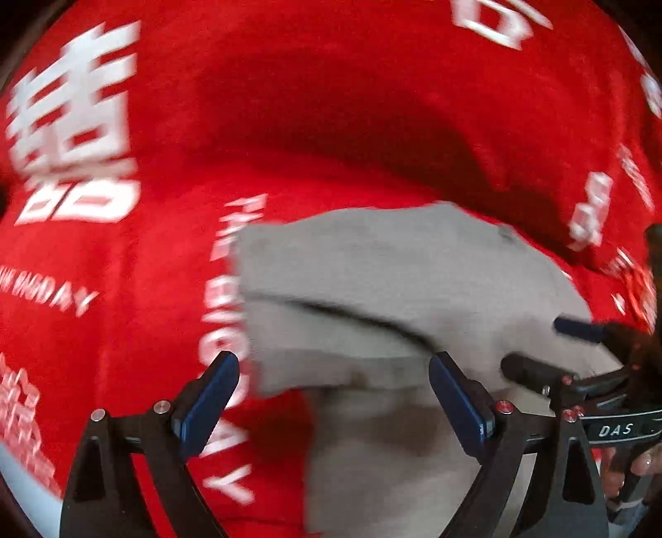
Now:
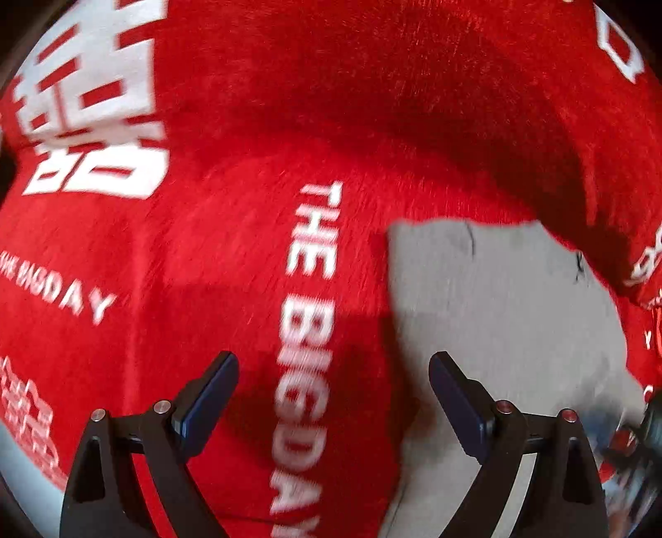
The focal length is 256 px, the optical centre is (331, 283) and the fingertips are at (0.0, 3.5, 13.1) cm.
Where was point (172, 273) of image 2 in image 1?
[138, 275]
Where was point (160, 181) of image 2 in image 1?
[130, 208]
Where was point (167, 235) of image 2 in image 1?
[135, 248]
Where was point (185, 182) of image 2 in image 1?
[149, 207]
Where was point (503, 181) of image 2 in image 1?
[404, 172]
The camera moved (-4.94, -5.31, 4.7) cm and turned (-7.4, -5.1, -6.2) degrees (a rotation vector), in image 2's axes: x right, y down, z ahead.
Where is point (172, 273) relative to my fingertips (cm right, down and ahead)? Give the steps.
Match in image 1: (138, 275)
Lens distortion: too large to triangulate
Depth ~ 18.5 cm
Right of the camera ~ -13.3 cm
Down from the camera ~ -0.9 cm
From the fingertips = (right, down, depth) - fingertips = (-13.3, -0.9, 18.5) - (0.0, 3.5, 13.1) = (-13.3, -4.4, 5.4) cm
Would closing now pinch that exact spot? no
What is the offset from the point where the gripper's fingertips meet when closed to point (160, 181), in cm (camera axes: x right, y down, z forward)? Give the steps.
Match in image 1: (130, 208)
Lens distortion: too large to triangulate
Depth ~ 20.9 cm
Right of the camera ~ -18.0 cm
Down from the camera ~ -10.7 cm
From the fingertips = (right, down, depth) - fingertips = (-18.0, -10.7, 20.9) - (0.0, 3.5, 13.1) = (-18.0, -14.2, 7.8) cm
Would closing now pinch that exact spot? no
